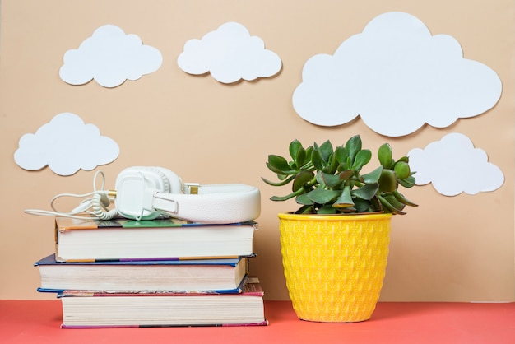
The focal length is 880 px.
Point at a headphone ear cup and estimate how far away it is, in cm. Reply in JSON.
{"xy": [140, 188], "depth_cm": 93.6}
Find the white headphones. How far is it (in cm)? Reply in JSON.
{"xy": [168, 199], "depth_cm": 91.2}
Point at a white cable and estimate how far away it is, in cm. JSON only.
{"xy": [85, 205], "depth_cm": 98.1}
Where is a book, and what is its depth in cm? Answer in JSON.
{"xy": [143, 275], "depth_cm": 90.9}
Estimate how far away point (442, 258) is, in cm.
108.1
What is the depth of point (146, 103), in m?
1.101
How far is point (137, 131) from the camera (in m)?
1.099
